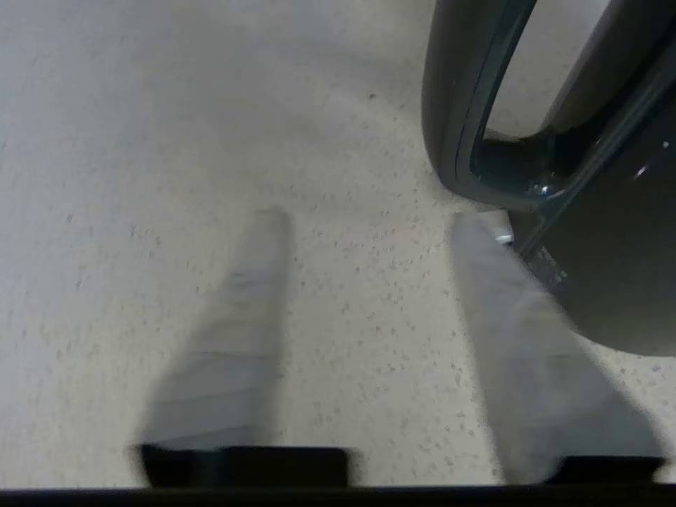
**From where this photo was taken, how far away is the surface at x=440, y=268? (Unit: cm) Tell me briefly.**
The depth is 23.9 cm.

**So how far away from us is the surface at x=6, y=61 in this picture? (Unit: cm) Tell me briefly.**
Approximately 31.9 cm.

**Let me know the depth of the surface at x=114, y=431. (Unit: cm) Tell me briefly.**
Roughly 21.6 cm from the viewpoint.

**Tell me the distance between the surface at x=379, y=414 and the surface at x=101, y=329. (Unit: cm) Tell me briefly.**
15.1 cm

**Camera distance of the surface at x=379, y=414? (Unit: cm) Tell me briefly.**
21.2 cm or so.

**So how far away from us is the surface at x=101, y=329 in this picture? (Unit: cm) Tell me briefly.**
Its depth is about 23.7 cm.

